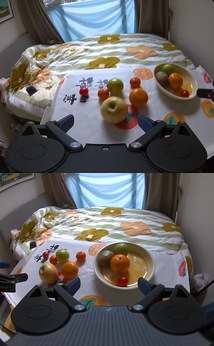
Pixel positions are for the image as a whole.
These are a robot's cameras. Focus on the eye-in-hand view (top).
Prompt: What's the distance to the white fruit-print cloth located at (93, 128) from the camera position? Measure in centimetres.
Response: About 26.9 centimetres from the camera.

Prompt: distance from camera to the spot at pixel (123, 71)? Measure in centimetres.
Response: I'd estimate 42.7 centimetres.

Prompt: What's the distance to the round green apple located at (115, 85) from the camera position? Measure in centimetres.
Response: It's 31.9 centimetres away.

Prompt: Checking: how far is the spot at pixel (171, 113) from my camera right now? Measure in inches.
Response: The spot at pixel (171, 113) sits about 10.5 inches away.

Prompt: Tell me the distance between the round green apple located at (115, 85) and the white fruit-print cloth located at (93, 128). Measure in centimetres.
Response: Estimated: 14.4 centimetres.

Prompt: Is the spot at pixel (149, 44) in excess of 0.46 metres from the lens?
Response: Yes.

